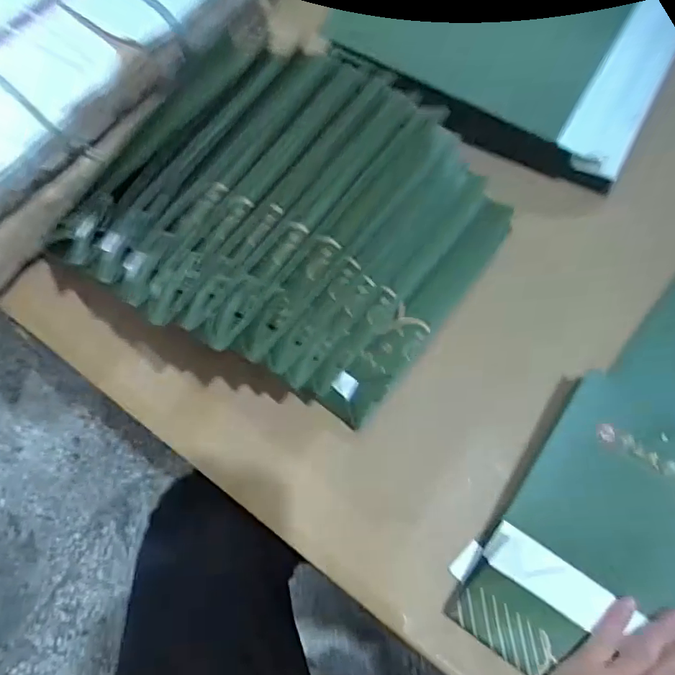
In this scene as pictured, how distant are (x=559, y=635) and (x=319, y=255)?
1.119 feet

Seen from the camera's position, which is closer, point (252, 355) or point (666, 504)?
point (252, 355)

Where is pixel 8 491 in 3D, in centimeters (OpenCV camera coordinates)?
(-76.2, 35.7, 116.5)

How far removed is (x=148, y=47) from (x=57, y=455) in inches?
40.27

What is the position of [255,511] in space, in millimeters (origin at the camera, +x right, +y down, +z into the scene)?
(-71, 151, 437)

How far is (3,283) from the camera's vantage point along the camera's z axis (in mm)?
515

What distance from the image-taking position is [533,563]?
1.270 feet

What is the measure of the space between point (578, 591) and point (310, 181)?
0.377 meters

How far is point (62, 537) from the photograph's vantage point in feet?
3.706

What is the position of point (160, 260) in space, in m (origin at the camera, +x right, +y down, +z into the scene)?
(-0.128, -0.056, 0.365)

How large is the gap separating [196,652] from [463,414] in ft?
1.132

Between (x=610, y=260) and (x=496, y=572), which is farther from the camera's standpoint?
(x=610, y=260)

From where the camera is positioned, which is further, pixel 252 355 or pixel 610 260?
pixel 610 260

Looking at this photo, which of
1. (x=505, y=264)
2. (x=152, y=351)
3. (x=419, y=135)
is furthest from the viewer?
(x=505, y=264)

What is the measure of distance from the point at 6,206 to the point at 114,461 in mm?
846

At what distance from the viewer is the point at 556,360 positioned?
467 mm

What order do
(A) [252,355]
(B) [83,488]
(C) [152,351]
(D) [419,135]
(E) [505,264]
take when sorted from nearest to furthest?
(A) [252,355] < (D) [419,135] < (C) [152,351] < (E) [505,264] < (B) [83,488]

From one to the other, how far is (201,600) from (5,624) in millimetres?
962

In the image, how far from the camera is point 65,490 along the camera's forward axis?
1.163 metres

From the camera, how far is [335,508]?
42.7 centimetres

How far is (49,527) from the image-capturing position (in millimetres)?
1139

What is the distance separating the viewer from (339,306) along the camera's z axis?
408mm

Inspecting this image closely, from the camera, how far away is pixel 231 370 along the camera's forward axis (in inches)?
19.20
